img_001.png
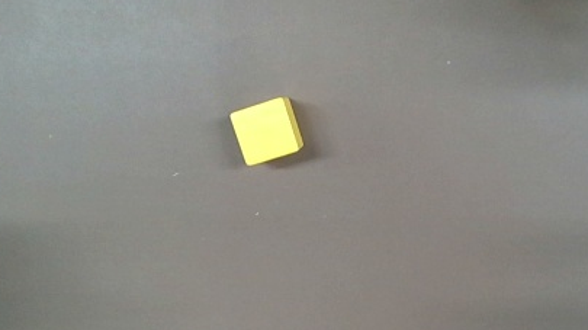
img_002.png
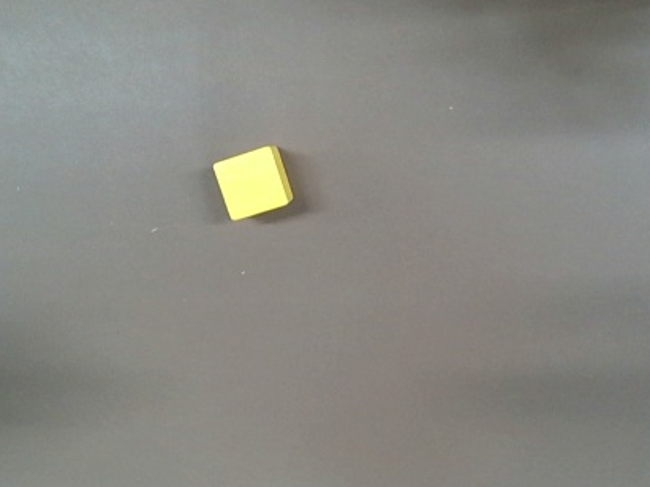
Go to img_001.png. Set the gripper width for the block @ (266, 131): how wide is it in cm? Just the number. 5.6
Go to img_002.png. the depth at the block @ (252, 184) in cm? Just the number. 49.8
